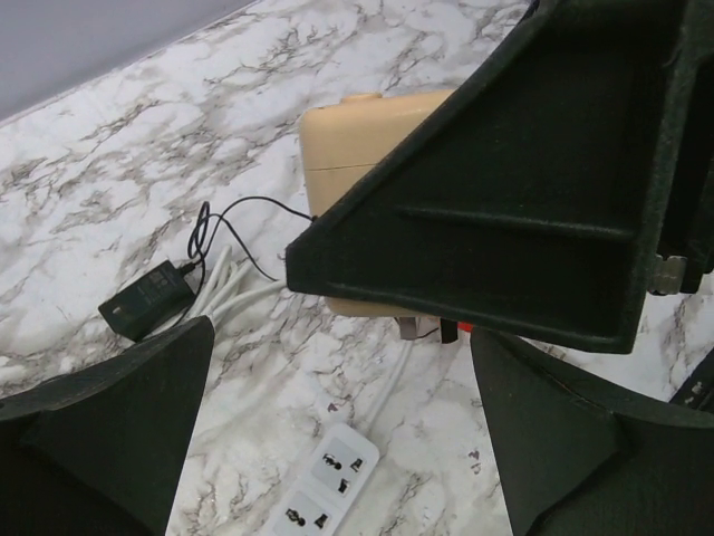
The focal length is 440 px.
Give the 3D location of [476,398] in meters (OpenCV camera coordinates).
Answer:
(0.111, 0.119, 0.417)

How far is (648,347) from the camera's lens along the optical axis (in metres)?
0.45

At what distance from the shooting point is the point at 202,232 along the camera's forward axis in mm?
467

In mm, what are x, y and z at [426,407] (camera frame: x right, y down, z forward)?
(62, 126, 411)

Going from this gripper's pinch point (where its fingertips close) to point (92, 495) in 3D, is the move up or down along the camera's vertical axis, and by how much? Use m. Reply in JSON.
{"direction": "down", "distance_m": 0.024}

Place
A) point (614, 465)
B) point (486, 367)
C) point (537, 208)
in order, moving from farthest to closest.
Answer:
1. point (486, 367)
2. point (537, 208)
3. point (614, 465)

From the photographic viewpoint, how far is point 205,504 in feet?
1.21

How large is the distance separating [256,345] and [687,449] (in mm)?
401

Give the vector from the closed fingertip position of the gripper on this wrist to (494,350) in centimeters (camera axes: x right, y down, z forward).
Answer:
(4.4, 0.3, -2.6)

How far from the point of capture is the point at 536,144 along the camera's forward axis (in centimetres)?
8.5

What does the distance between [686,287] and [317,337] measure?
361 millimetres

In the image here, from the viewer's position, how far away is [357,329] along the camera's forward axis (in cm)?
43.6

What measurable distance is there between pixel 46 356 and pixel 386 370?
323 mm

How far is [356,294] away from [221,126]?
0.49 metres

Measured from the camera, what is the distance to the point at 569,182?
0.280 ft

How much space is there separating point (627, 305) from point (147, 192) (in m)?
0.50

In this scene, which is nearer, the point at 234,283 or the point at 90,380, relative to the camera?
the point at 90,380

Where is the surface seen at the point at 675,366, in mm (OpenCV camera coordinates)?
(321, 95, 440)

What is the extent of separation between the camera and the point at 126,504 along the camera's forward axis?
3.73 inches

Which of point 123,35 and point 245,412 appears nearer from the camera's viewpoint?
point 245,412

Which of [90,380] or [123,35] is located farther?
[123,35]

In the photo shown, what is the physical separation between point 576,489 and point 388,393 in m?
0.34

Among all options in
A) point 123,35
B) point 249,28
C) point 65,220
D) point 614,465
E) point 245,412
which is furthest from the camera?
point 249,28

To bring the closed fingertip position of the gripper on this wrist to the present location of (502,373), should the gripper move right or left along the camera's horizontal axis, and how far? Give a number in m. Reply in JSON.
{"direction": "right", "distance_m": 0.045}

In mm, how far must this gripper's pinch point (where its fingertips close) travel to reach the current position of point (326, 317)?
293

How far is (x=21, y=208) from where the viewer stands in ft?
1.53

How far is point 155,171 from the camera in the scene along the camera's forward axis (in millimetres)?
496
